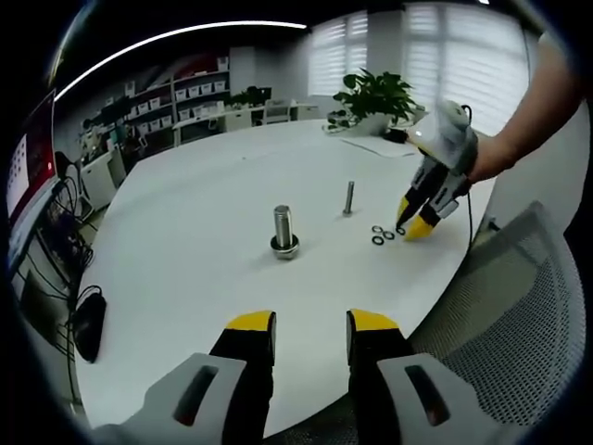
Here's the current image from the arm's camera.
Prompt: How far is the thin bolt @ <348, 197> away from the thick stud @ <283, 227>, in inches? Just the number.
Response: 5.3

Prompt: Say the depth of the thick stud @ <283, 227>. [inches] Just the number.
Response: 8.9

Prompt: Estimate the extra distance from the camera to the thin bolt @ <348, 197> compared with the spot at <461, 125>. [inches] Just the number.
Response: 6.7

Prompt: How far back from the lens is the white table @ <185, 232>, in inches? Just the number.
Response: 11.4

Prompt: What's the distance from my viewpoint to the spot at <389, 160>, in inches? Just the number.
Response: 22.5

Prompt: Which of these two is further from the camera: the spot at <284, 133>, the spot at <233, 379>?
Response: spot at <284, 133>

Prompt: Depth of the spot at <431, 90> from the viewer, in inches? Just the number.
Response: 65.7

